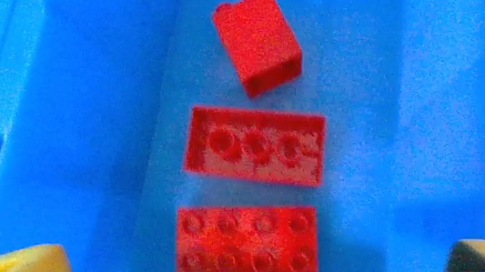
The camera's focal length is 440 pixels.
Prompt: How far ahead of your fingertips is the red studded plastic brick located at (263, 242), counting only the way the gripper faces (centimeters)?
Response: ~8 cm

Prompt: Tell me how much farther the gripper must advance to line up with the red lego located at (259, 39). Answer in centimeters.
Response: ~13 cm

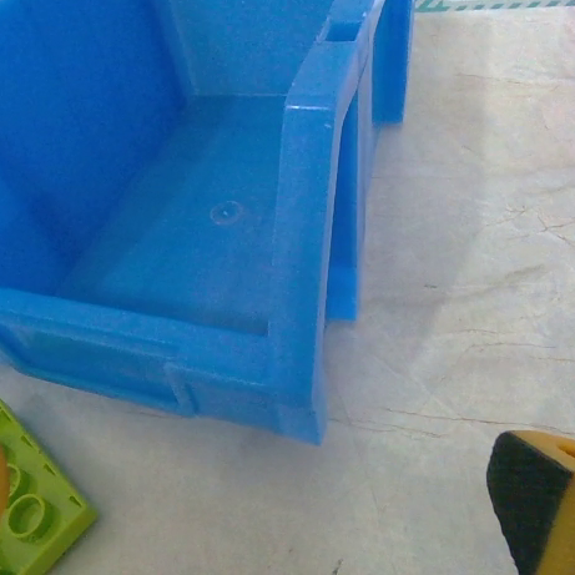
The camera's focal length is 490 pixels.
Prompt: How far ahead of your fingertips is the lime green lego located at (45, 515), counting only the way the gripper faces (centimeters)?
Response: ~4 cm

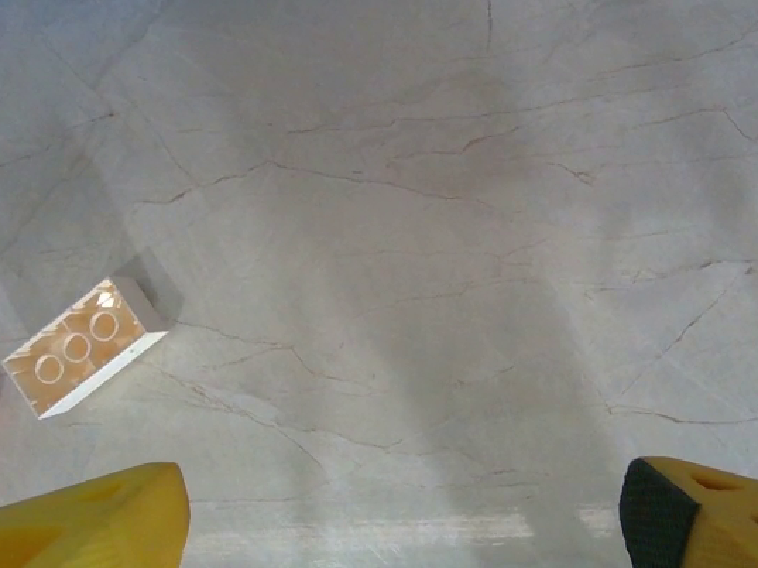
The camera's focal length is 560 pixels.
Prompt: How far ahead of your fingertips is the pale whitish block located at (112, 325), counting only the way the gripper faces (centimeters)?
Response: ~14 cm

